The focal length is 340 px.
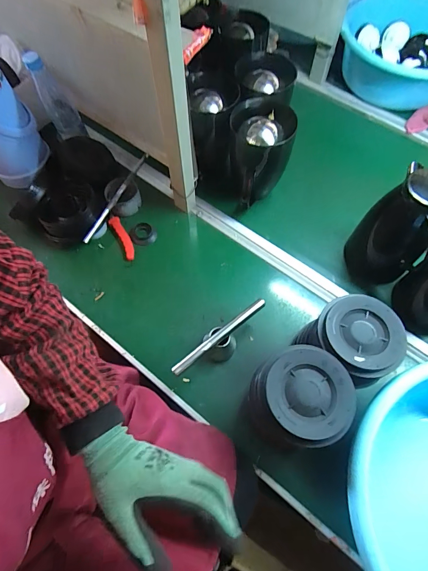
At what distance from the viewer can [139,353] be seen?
0.648 metres

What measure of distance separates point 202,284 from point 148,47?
16.33 inches

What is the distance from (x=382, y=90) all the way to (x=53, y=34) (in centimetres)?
69.7

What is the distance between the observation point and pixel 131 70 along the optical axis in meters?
0.564

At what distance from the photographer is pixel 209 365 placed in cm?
63.8

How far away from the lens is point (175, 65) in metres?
0.480

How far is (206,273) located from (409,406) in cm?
44.2

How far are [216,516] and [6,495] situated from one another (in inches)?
7.12

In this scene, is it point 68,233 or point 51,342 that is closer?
point 51,342

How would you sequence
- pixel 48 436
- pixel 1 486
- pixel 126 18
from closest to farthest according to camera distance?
pixel 1 486
pixel 48 436
pixel 126 18

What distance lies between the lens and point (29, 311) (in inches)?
14.41

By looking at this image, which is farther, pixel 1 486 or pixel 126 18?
pixel 126 18

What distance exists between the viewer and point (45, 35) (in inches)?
25.32

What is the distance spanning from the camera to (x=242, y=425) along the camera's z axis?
580 mm

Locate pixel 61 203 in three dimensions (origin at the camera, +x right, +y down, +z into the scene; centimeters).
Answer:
(-31.6, -16.9, 69.7)

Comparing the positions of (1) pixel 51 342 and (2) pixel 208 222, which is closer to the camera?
(1) pixel 51 342

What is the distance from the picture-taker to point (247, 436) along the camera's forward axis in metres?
0.571

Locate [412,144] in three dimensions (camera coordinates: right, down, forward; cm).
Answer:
(46.0, -32.8, 78.1)

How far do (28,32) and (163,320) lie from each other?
62.0 cm

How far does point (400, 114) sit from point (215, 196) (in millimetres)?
465

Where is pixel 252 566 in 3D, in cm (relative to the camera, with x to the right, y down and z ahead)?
(6.1, 44.5, 53.5)

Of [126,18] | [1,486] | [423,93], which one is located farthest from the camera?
[423,93]

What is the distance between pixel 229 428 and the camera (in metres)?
0.585
